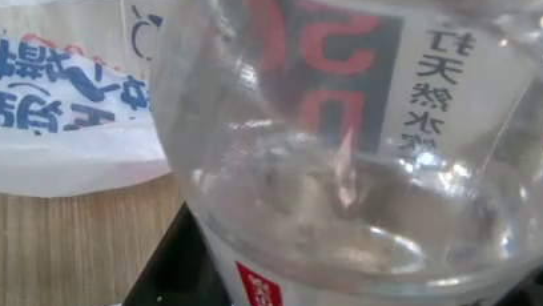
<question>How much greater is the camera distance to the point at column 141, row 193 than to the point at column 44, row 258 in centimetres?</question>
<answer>about 3.6 cm</answer>
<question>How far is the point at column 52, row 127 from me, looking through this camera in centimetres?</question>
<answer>about 21.6 cm</answer>
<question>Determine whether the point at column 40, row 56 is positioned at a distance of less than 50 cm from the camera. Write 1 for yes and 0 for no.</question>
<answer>1</answer>
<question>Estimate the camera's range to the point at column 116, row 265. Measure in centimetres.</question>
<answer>about 21.9 cm</answer>
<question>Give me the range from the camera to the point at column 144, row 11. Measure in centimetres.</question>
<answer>about 28.7 cm</answer>
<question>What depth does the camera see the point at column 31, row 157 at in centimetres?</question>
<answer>about 13.3 cm</answer>
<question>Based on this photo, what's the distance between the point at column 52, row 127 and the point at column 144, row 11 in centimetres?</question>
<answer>about 10.8 cm</answer>
